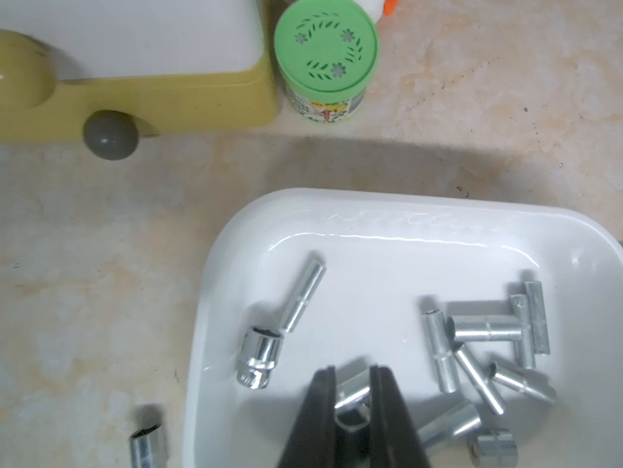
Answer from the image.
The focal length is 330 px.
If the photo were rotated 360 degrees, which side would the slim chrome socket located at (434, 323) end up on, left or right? Right
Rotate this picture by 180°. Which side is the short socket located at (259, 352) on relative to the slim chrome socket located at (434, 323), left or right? Right
